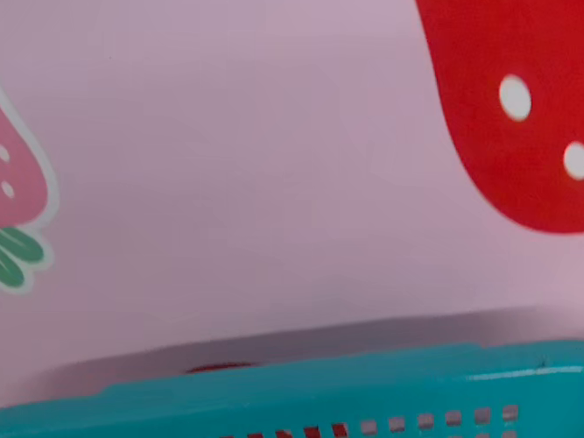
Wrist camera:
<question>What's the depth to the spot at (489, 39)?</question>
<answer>roughly 18.8 cm</answer>
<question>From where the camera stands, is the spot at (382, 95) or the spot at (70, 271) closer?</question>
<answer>the spot at (382, 95)</answer>
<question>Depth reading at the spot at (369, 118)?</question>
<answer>roughly 20.5 cm</answer>
